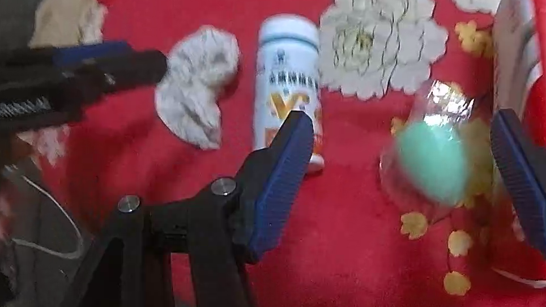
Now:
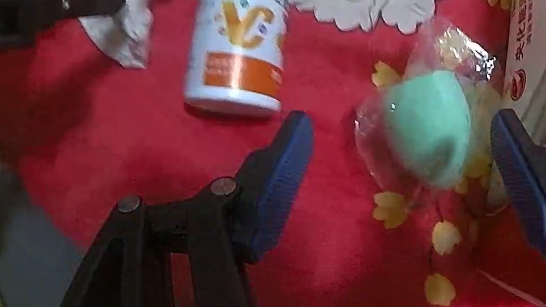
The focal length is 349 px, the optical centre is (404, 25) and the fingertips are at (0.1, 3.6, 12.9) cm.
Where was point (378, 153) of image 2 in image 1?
[398, 185]
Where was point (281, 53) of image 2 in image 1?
[319, 123]
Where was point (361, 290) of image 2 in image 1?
[393, 288]
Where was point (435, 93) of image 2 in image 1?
[436, 134]
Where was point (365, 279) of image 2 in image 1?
[395, 280]
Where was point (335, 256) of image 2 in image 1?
[370, 264]
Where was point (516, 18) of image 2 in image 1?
[494, 64]
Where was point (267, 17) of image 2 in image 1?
[304, 99]
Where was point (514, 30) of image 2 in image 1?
[494, 74]
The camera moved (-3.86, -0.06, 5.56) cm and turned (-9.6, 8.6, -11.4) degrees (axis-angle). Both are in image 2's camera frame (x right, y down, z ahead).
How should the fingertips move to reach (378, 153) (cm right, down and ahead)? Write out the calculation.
Same point in image 1: (398, 185)
Lens distortion: large, but it has little effect on this depth
With the camera's turn undone = (398, 185) rotated by (9.6, -8.6, 11.4) degrees = (322, 112)
Disparity in x = 322 − 378 = -56 px
Pixels from centre = 322 − 404 = -82 px
Depth = (focal length × move right − pixels from centre × move ahead) ÷ disparity = (349 × (-3.86) − (-82) × 5.56) ÷ (-56) = (-1347.14 − (-455.92)) ÷ (-56) = -891.22 ÷ (-56) = 15.9 cm
Right of the camera ≈ -1.3 cm
Down from the camera ≈ 6.2 cm
From the fingertips = (right, down, depth) − fingertips = (-1.3, 6.2, 15.9) − (0.1, 3.6, 12.9) = (-1.4, 2.6, 3.0) cm
Would closing now pinch that exact spot? no
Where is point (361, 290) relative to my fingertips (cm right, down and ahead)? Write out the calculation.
Same point in image 1: (393, 288)
Lens distortion: too large to triangulate
Estimated depth ≈ 12.0 cm
Right of the camera ≈ -1.9 cm
Down from the camera ≈ 11.7 cm
From the fingertips = (right, down, depth) − fingertips = (-1.9, 11.7, 12.0) − (0.1, 3.6, 12.9) = (-2.0, 8.1, -0.9) cm
Would closing now pinch that exact spot? no
